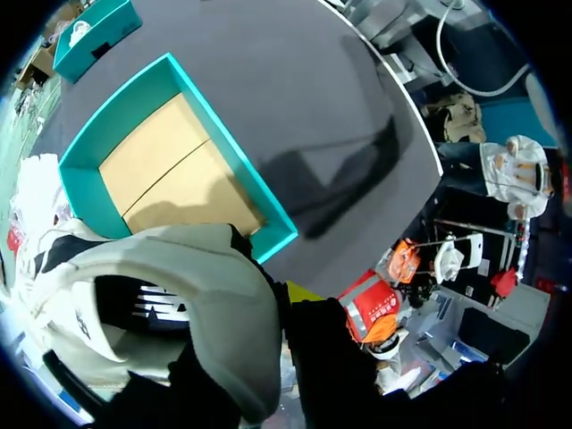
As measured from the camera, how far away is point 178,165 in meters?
0.338

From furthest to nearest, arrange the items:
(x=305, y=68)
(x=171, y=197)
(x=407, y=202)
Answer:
(x=407, y=202), (x=305, y=68), (x=171, y=197)

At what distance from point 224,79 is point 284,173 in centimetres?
26.5

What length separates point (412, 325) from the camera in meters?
1.638

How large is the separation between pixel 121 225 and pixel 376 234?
0.628m

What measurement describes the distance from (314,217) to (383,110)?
0.395 metres

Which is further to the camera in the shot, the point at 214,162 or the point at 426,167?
the point at 426,167

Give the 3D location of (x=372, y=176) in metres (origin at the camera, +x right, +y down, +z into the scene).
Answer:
(0.246, -0.094, 0.446)

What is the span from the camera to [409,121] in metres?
0.469

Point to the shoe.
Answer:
[179,295]

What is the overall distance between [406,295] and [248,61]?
2226 millimetres

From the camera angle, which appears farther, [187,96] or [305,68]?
[305,68]

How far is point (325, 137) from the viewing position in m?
0.407

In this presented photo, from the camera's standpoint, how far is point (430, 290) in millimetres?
1332

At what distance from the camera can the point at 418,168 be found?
0.490 metres

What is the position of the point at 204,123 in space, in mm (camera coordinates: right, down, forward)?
(-136, -164, 304)

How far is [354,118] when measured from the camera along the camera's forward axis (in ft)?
1.376

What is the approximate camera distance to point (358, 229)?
0.452 meters
